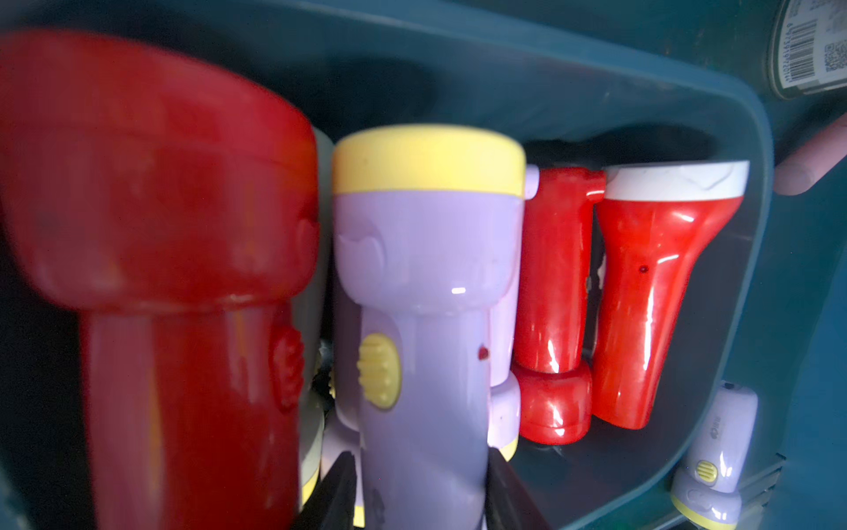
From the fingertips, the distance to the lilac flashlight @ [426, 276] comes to 0.060 metres.
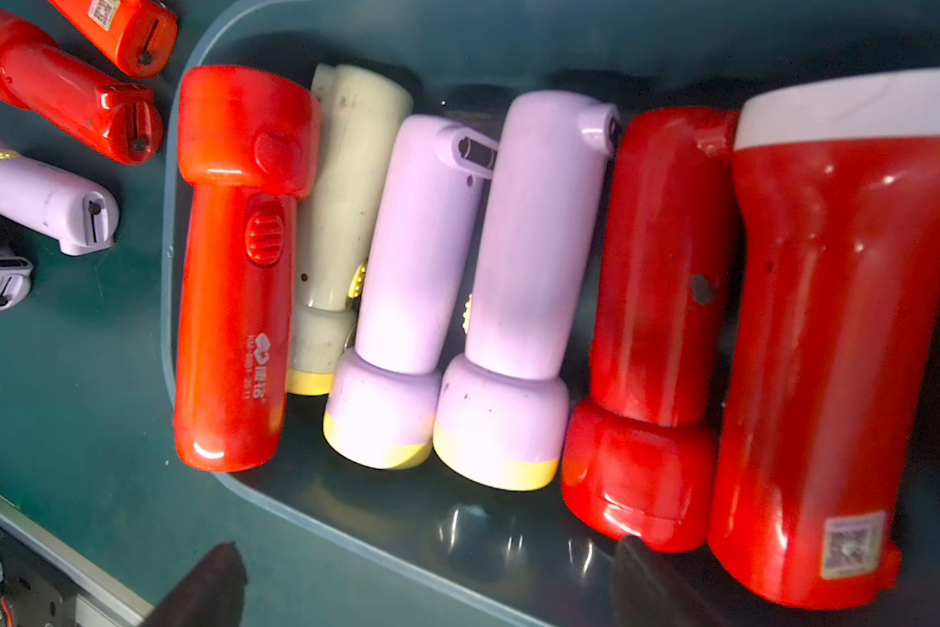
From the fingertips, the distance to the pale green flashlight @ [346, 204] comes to 0.125 metres.
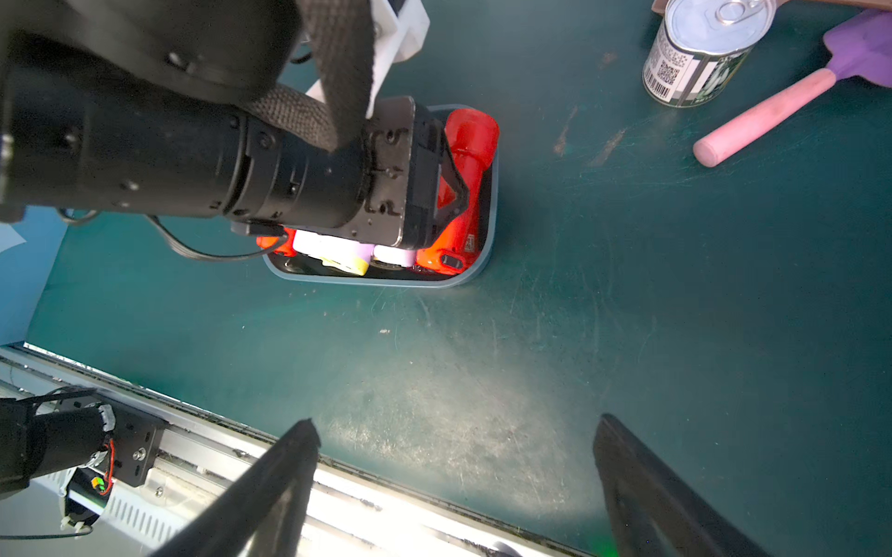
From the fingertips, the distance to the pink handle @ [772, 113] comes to 0.365 metres.
